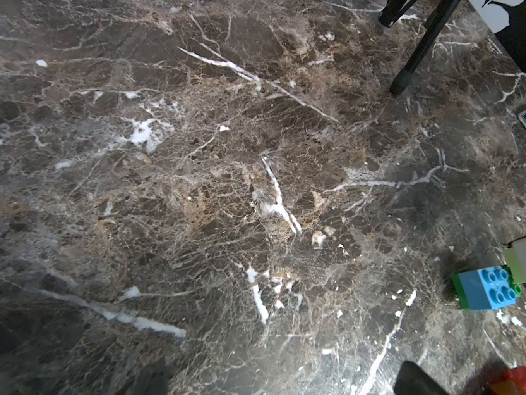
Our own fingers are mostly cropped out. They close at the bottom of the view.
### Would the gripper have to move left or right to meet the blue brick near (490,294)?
Right

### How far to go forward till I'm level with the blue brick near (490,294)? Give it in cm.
11.1 centimeters

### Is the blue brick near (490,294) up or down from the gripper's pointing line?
Down

